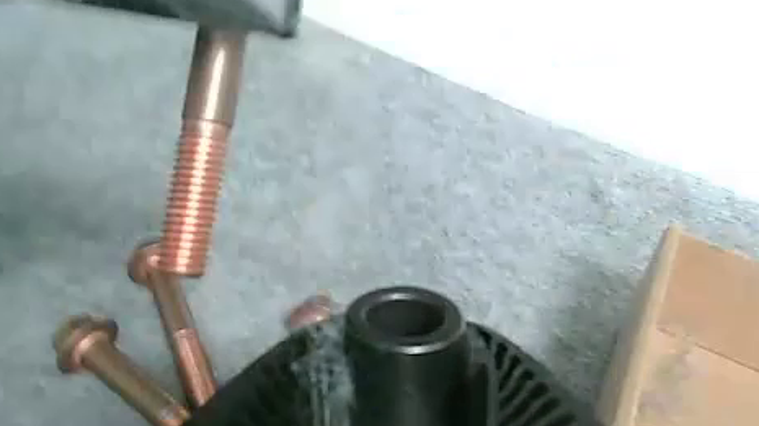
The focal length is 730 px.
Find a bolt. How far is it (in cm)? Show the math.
Position in the image: (85, 337)
Opposite edges: (59, 329), (170, 395)
Apparent size = √((170 − 59)² + (395 − 329)²) = 129 px
Physical size ≈ 4.4 cm
Distance = focal length × physical size / apparent size = 730 × 4.4 / 129 = 24.9 cm
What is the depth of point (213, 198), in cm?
14.5
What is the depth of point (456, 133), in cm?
45.6
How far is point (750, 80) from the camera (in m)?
0.450
